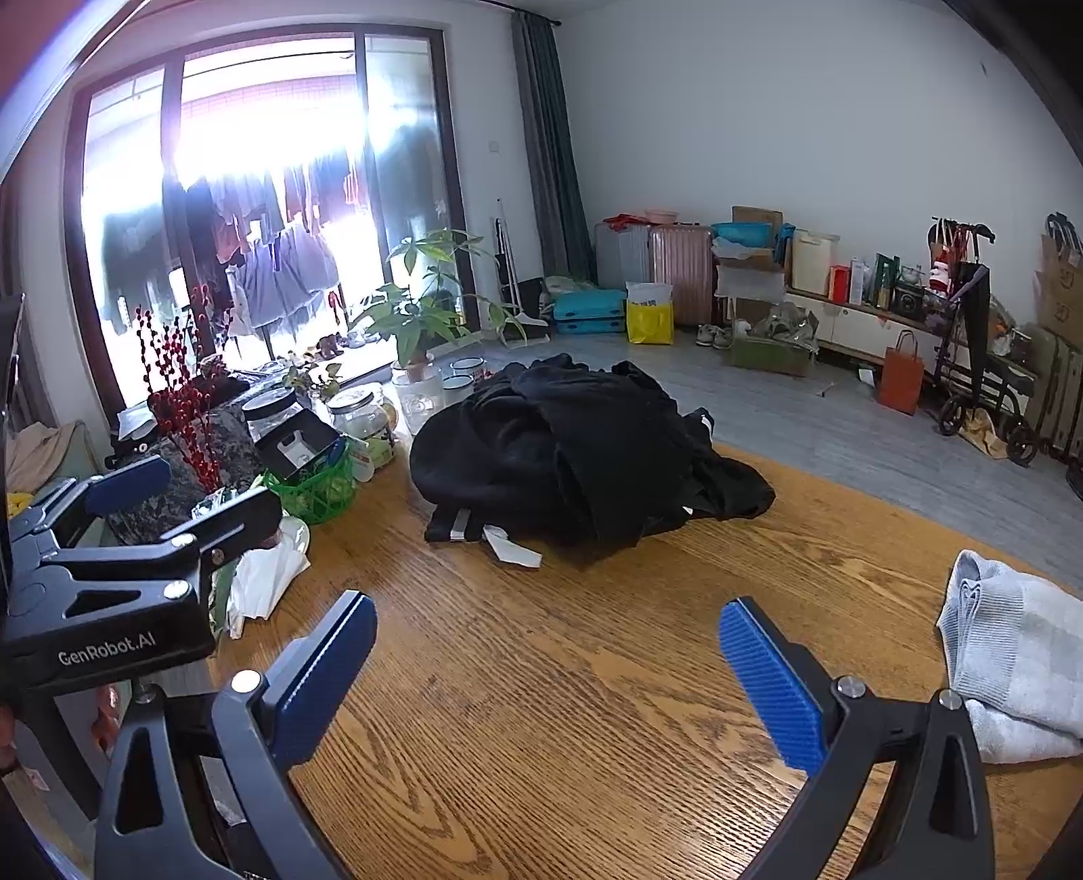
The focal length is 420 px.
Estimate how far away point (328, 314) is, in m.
2.413
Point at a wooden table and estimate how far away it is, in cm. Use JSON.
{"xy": [541, 675], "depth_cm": 31.6}
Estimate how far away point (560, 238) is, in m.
2.575
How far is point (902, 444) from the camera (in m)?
1.219
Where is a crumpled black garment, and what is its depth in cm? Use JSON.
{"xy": [577, 454], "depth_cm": 42.0}
